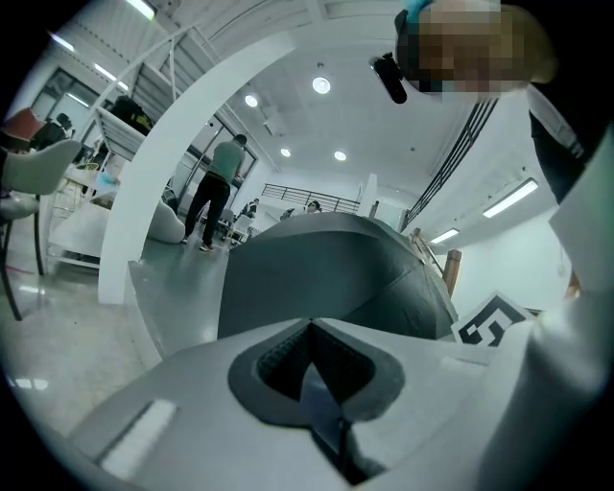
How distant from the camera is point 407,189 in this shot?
17.991ft

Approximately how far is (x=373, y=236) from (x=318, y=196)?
6.59 m

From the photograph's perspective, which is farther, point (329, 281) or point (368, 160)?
point (368, 160)

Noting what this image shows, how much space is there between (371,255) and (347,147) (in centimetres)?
644.5

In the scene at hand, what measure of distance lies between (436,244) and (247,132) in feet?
27.77

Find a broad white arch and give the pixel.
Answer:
(163, 164)

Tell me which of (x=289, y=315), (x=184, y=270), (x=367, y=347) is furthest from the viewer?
(x=184, y=270)

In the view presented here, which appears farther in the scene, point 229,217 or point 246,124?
point 246,124

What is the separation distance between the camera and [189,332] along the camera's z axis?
1.340 ft

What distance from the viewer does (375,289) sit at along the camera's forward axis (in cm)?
25.2

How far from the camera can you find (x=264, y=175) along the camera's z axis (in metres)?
7.12

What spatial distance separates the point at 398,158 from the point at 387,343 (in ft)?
21.87

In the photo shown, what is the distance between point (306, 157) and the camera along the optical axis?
249.46 inches

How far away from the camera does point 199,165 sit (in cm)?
450.2

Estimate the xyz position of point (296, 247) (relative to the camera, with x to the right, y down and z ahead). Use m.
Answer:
(-0.027, 0.002, 0.347)

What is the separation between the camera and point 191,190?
15.215 feet

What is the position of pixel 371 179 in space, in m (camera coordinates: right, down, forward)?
(1.010, -1.071, 2.076)

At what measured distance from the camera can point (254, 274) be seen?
0.34 m
